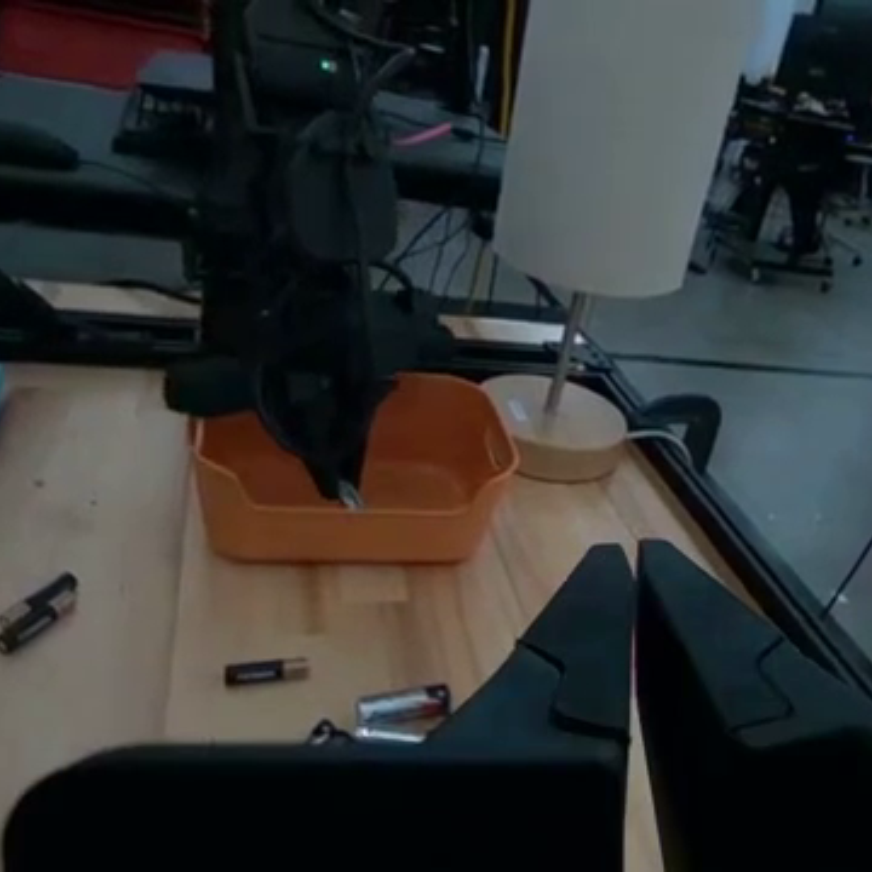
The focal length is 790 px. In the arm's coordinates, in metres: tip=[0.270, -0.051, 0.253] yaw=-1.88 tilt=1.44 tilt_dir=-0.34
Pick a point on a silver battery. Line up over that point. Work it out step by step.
Silver battery: at (417, 703)
Going straight down, the gripper lands: below the picture
Error right in the picture ~ -0.023 m
Error up in the picture ~ 0.214 m
Picture right, in the arm's axes = (cos(yaw), sin(yaw)) = (cos(-1.88), sin(-1.88)) = (-0.304, -0.953)
Picture up, in the arm's axes = (-sin(yaw), cos(yaw)) = (0.953, -0.304)
Move = error right * picture right + error up * picture up = -0.023 * (-0.304, -0.953) + 0.214 * (0.953, -0.304) = (0.211, -0.043) m
Goal = tip + move = (0.270, -0.051) + (0.211, -0.043) = (0.481, -0.094) m
Length of the move = sqrt(0.211**2 + (-0.043)**2) = 0.215 m
Lined up already (within 0.02 m)? 0.215 >= 0.02, so no
